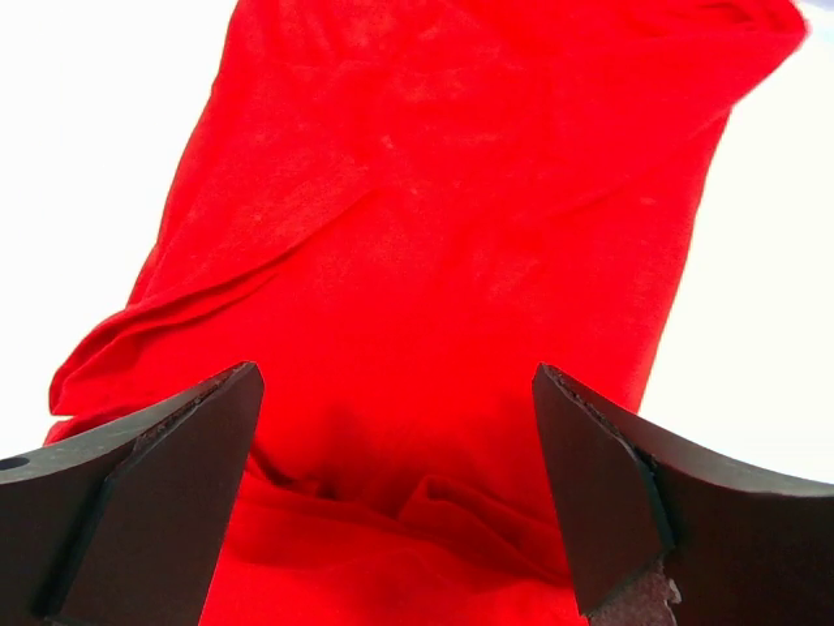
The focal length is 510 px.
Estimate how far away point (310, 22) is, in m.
0.231
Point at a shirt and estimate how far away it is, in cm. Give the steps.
Location: (430, 261)
Opposite edges: (170, 191), (649, 370)
Apparent size = sqrt((649 - 170)**2 + (370 - 191)**2) = 511 px
Physical size ~ 22.0 cm
Distance from the camera = focal length * physical size / apparent size = 510 * 22.0 / 511 = 22.0 cm
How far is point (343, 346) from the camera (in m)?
0.218
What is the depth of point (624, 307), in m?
0.209
